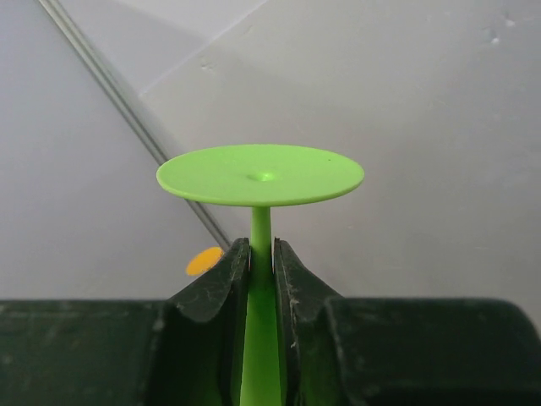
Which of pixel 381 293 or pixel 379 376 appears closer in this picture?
pixel 379 376

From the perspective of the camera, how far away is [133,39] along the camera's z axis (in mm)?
616

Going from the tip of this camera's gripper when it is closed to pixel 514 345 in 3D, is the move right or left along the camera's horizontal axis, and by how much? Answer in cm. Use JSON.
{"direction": "right", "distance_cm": 2.6}

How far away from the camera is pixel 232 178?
120mm

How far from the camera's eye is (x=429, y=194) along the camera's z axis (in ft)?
1.32

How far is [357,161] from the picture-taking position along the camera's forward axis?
446 mm

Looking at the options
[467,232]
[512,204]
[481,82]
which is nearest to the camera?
[481,82]

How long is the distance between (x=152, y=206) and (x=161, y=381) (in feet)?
2.85

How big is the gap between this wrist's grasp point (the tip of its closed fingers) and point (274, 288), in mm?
26

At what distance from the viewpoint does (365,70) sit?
0.36 metres

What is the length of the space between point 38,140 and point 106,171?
0.15 m

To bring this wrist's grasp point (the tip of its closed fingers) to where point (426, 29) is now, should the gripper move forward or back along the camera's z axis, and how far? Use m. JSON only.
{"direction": "forward", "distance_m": 0.142}

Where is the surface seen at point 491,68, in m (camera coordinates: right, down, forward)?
(0.191, -0.117, 0.278)

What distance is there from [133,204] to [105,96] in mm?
267

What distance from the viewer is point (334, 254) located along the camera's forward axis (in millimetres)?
641

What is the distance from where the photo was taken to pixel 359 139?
42.1cm

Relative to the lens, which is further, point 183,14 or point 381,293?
point 381,293

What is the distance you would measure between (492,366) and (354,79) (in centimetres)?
38.4

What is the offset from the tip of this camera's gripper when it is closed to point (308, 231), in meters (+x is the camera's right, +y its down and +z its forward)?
(0.084, 0.030, 0.500)

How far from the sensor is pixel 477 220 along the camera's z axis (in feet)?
1.25

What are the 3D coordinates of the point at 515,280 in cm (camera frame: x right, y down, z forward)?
(30.4, 9.0, 40.1)

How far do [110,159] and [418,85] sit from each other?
2.314ft

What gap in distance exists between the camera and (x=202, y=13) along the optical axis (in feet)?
1.51

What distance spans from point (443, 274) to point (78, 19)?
0.86m

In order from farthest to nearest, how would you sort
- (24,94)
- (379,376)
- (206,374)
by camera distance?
(24,94), (206,374), (379,376)

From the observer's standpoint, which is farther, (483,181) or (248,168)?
(483,181)

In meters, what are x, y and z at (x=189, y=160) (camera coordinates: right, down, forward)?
(-0.031, -0.019, 0.137)
